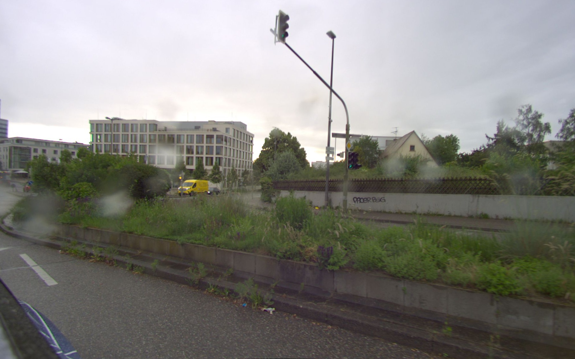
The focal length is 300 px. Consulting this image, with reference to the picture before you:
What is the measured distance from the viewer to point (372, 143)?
6727 cm

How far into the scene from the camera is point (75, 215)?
7.50 metres

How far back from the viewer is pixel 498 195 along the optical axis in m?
12.0

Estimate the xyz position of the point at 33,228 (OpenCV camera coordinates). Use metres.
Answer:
(-7.42, 1.45, 8.87)

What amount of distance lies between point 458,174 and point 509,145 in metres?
38.9

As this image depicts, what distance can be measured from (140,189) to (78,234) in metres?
2.79

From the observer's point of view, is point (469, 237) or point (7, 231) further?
point (469, 237)

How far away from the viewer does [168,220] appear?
641 centimetres

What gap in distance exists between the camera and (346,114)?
15.1m

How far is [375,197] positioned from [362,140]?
54.2 metres

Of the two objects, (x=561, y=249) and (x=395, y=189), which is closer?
(x=561, y=249)

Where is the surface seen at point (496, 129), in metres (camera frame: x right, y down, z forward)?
(39.81, -8.96, 55.65)

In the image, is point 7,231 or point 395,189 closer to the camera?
point 7,231

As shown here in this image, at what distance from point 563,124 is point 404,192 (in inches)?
2560

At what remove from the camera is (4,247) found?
7.15 meters

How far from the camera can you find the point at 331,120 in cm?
1762

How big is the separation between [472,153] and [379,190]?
49.8 meters

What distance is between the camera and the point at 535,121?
5337 centimetres

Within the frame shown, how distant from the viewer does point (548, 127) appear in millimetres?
53427

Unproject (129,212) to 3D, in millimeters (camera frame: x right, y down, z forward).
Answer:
(-4195, 916, 8187)

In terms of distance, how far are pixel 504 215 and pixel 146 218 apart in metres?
12.9

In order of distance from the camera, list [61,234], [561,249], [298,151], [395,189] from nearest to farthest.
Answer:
1. [61,234]
2. [561,249]
3. [395,189]
4. [298,151]

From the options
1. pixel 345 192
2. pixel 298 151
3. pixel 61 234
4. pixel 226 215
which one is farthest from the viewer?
pixel 298 151
